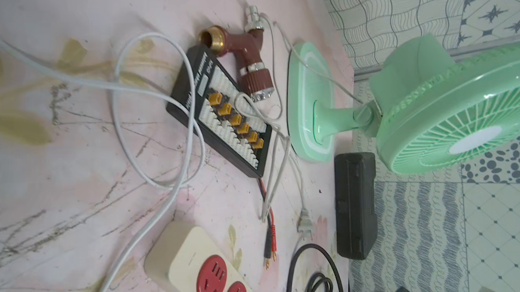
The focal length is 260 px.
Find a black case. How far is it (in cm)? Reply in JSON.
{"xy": [354, 166], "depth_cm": 59.7}
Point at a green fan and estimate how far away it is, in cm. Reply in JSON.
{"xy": [449, 109], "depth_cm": 28.8}
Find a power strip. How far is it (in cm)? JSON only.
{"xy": [187, 264], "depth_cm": 20.2}
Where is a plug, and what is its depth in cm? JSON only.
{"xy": [306, 227], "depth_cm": 43.7}
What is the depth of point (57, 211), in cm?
15.6
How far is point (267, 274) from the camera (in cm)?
35.7
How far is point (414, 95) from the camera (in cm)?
32.6
